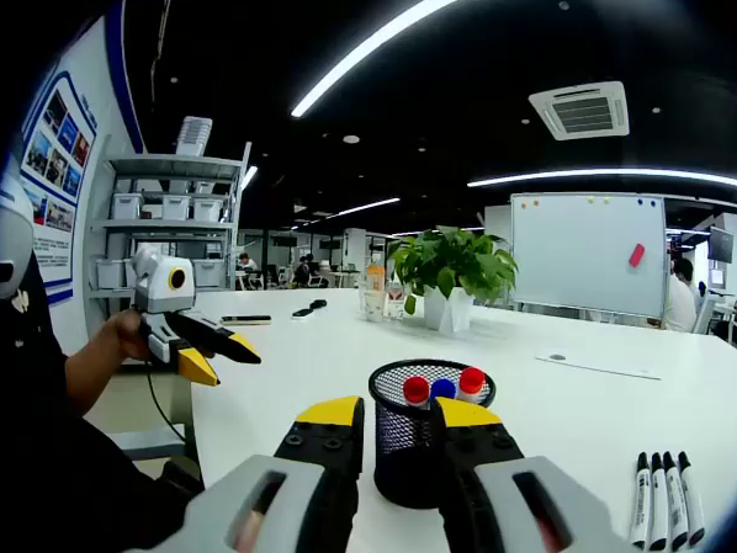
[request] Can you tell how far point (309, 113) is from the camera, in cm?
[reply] 265 cm
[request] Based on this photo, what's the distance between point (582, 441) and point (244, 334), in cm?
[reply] 69 cm
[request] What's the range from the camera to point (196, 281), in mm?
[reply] 2045 mm
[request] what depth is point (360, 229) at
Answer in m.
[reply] 5.70 m
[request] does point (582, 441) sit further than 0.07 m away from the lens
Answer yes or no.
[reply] Yes
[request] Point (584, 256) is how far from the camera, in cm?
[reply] 95 cm
